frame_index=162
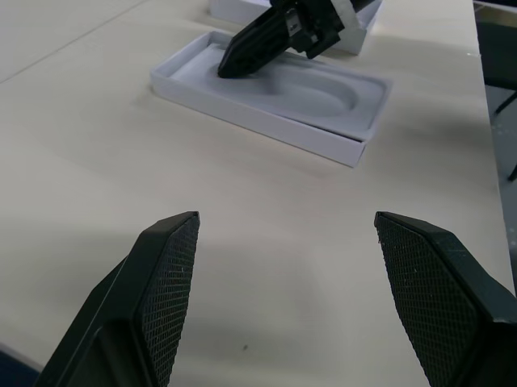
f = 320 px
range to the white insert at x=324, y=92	26.2 centimetres.
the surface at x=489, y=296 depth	5.8 centimetres.
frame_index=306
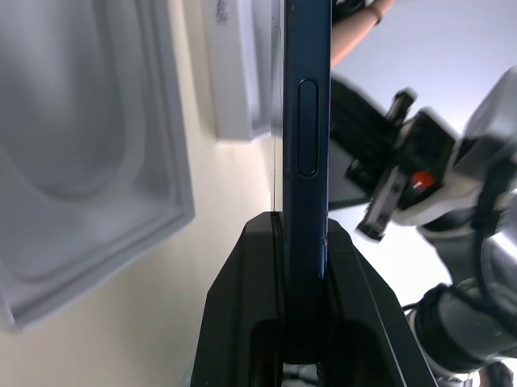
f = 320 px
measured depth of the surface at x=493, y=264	21.3 centimetres.
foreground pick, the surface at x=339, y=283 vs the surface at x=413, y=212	The surface at x=339, y=283.
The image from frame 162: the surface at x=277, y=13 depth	23.6 centimetres.
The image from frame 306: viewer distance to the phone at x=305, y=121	6.2 centimetres.
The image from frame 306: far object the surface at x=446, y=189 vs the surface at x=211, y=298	The surface at x=446, y=189.
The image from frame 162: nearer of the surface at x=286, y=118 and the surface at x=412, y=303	The surface at x=412, y=303.
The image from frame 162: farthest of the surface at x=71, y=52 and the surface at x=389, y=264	The surface at x=71, y=52.
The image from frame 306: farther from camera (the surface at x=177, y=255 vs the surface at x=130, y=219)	The surface at x=177, y=255.
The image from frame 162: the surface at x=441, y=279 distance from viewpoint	6.7 centimetres.
